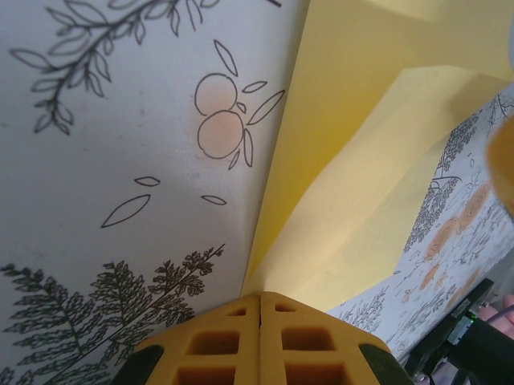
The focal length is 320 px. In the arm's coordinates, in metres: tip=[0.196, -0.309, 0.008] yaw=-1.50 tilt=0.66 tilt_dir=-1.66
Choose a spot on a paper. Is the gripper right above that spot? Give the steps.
Paper: pixel (341, 79)
Where the gripper would land: (256, 306)
Gap right in the image ≈ 0.025 m
Gap up in the image ≈ 0.062 m
Image right, in the arm's axes = (cos(yaw), sin(yaw)) = (cos(-1.50), sin(-1.50)) = (0.071, -0.997)
Image up, in the arm's axes = (-sin(yaw), cos(yaw)) = (0.997, 0.071)
Move = gap right · image right + gap up · image up = 0.025 · (0.071, -0.997) + 0.062 · (0.997, 0.071) = (0.064, -0.021) m
Goal = tip + move = (0.196, -0.309) + (0.064, -0.021) = (0.260, -0.330) m
Length of the move = √(0.064² + (-0.021)²) = 0.067 m
Lined up (within 0.02 m)? 0.067 ≥ 0.02, so no
